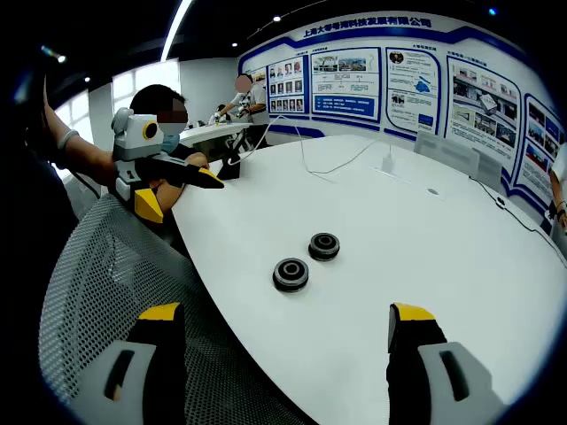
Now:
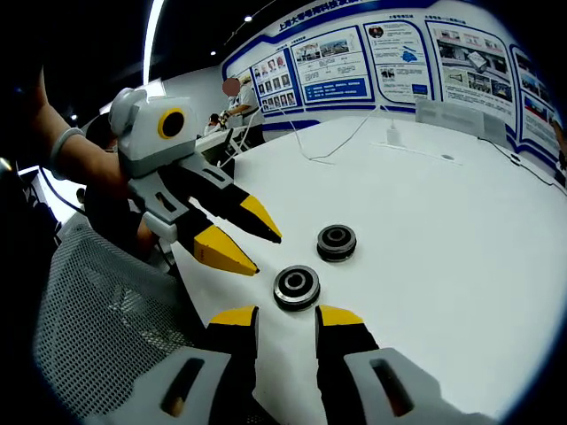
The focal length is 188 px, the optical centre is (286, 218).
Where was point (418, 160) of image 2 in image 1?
[405, 190]
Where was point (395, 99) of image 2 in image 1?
[399, 125]
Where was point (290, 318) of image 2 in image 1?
[282, 296]
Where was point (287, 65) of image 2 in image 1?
[303, 72]
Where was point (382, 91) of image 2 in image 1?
[388, 115]
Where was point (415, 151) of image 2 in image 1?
[404, 182]
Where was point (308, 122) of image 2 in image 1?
[311, 131]
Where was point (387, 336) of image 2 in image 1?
[354, 318]
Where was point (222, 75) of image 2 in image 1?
[238, 68]
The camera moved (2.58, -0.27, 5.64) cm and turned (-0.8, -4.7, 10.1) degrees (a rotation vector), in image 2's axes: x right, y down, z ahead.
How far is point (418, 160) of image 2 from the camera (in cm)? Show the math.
In image 1: (405, 190)
Lens distortion: too large to triangulate
Depth by eye ≈ 35.1 cm
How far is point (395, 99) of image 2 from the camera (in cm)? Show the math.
In image 1: (399, 125)
Lens distortion: too large to triangulate
Depth by eye ≈ 154.3 cm
